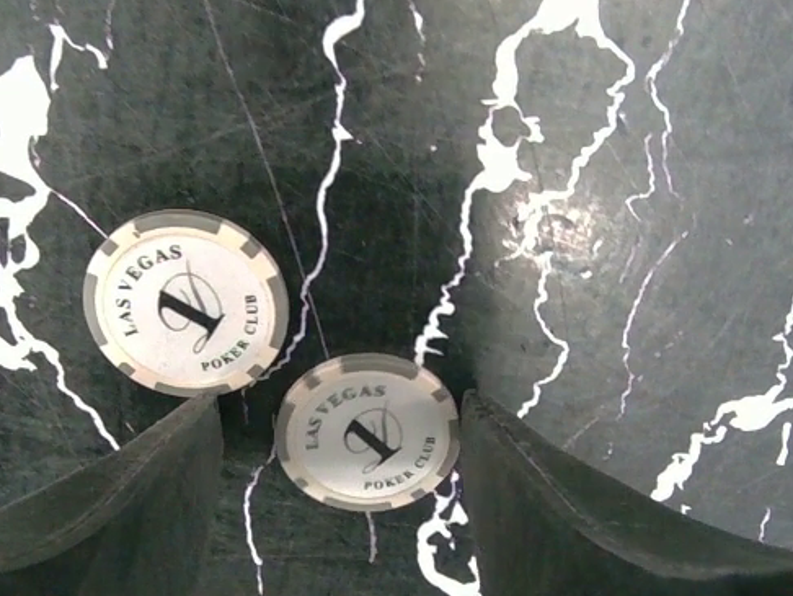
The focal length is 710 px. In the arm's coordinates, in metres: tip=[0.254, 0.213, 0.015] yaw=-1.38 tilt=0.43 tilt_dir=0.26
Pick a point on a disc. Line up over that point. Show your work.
Disc: pixel (367, 448)
Spot straight below the gripper: (338, 407)
Offset right in the picture: about 0.006 m
Offset up in the picture: about -0.010 m
Picture right, in the arm's axes = (cos(yaw), sin(yaw)) = (cos(-1.38), sin(-1.38)) = (0.190, -0.982)
Picture up, in the arm's axes = (-sin(yaw), cos(yaw)) = (0.982, 0.190)
Move = offset right * picture right + offset up * picture up = 0.006 * (0.190, -0.982) + (-0.010) * (0.982, 0.190) = (-0.009, -0.008) m
Target = tip + move = (0.254, 0.213) + (-0.009, -0.008) = (0.245, 0.205) m
Distance to move = sqrt((-0.009)^2 + (-0.008)^2) = 0.012 m
Lined up before moving (within 0.02 m)? 0.012 < 0.02, so yes
